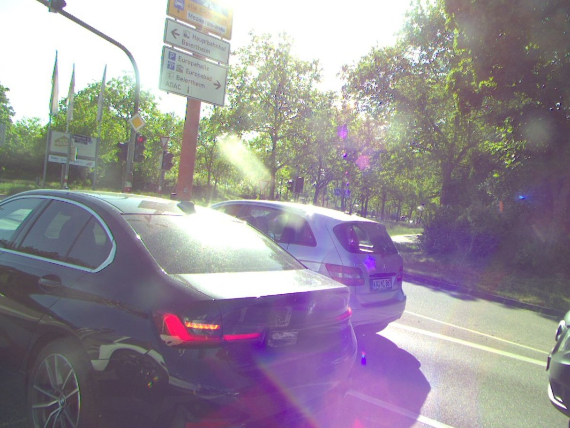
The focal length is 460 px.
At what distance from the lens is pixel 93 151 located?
37.5 metres

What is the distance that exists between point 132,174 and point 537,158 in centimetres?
7854

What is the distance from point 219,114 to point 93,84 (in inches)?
468

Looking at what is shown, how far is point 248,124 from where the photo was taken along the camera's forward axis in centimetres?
3393

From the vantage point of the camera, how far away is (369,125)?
29.8 m

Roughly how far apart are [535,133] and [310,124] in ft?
80.9

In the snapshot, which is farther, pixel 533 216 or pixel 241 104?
pixel 241 104

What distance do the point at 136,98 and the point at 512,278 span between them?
117ft

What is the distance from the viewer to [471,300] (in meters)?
10.7

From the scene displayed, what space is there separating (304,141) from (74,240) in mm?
30982

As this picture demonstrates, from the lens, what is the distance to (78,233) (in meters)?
2.97

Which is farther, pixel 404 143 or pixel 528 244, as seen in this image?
pixel 404 143

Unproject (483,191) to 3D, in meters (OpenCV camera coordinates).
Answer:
(10.04, -1.09, 22.25)

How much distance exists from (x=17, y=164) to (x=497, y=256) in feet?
215

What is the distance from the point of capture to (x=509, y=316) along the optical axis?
9.12 meters

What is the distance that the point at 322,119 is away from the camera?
33.5 metres

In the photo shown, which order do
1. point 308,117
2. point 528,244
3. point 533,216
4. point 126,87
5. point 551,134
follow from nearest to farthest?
point 551,134 → point 528,244 → point 533,216 → point 308,117 → point 126,87

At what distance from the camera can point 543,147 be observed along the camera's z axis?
1338 cm

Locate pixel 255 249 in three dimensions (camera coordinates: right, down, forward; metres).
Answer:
(-0.20, 0.25, 3.42)

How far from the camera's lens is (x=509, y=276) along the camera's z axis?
13051 millimetres

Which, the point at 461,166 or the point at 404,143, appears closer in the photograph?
the point at 404,143

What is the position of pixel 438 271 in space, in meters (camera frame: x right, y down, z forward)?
(4.88, 1.75, 14.11)

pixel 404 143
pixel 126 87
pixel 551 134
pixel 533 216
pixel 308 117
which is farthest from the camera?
pixel 126 87
